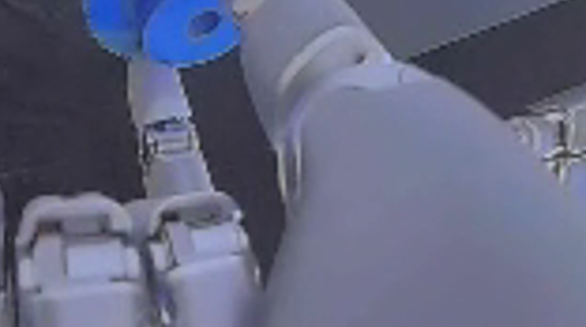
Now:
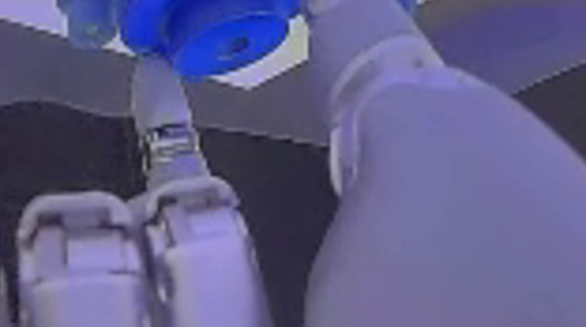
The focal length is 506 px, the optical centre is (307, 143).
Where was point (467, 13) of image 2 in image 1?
out of view
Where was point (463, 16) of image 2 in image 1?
out of view
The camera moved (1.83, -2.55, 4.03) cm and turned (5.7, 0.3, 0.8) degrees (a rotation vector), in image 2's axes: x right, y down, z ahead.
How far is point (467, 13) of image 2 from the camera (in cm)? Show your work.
Same point in image 1: out of view, so can't triangulate
Depth ≈ 29.8 cm
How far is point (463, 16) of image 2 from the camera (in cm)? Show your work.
Same point in image 1: out of view, so can't triangulate
Depth ≈ 30.4 cm
